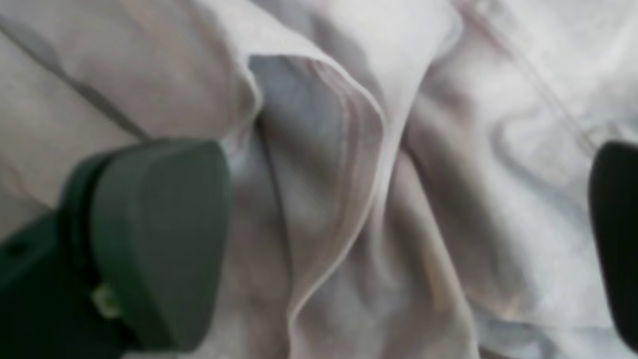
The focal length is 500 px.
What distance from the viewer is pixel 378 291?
15.6 centimetres

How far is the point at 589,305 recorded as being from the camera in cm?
14.8

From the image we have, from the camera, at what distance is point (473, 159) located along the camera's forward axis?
15.2 cm

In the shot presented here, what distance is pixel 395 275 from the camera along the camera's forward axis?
0.155 m

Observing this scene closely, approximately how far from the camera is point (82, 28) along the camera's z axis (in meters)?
0.181

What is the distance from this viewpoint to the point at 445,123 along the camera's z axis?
154 mm

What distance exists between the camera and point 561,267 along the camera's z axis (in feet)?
0.486

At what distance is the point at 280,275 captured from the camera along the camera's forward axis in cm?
16.6

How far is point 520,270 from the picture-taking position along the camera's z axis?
0.148 metres

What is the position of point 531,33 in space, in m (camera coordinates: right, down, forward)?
(0.066, -0.046, 0.150)
